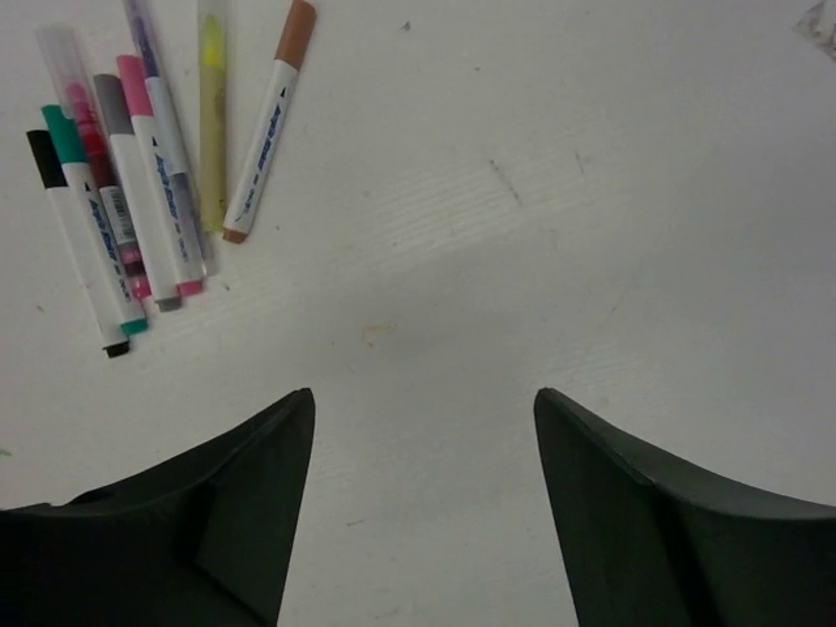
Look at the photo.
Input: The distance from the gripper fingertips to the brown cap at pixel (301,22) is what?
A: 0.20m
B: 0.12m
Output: A
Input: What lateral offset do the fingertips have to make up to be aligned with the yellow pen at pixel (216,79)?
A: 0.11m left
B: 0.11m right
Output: A
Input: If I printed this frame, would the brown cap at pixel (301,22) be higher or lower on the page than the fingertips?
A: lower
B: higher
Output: B
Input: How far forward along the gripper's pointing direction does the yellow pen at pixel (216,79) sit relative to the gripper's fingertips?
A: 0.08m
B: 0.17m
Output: B
